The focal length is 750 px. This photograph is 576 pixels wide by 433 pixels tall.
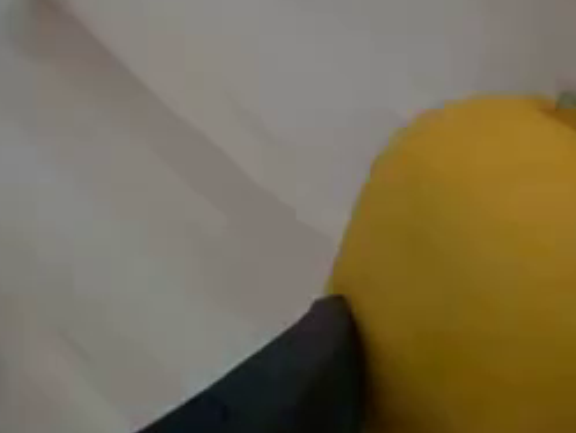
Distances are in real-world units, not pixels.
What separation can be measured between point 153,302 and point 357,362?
0.184 metres

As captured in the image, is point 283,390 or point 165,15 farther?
point 165,15

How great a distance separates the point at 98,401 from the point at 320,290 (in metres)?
0.090

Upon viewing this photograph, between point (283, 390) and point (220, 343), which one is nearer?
point (283, 390)

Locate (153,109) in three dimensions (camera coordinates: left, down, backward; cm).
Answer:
(4.4, -3.7, -27.2)

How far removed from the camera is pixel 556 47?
217 mm

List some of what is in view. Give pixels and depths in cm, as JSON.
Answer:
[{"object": "yellow-orange round fruit", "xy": [517, 332], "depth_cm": 8.5}]

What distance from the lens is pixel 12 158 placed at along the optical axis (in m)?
0.295

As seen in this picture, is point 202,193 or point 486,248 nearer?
point 486,248

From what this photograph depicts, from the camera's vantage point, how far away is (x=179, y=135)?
10.57 inches

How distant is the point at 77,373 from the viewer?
28.3 centimetres

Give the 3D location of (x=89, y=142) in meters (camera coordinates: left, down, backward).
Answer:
(0.067, -0.026, -0.282)

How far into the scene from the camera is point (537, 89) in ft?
0.720

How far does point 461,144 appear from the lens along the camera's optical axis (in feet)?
0.308

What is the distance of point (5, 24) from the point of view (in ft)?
0.939

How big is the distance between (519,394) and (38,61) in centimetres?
24.6

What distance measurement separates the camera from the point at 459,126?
9.6 cm
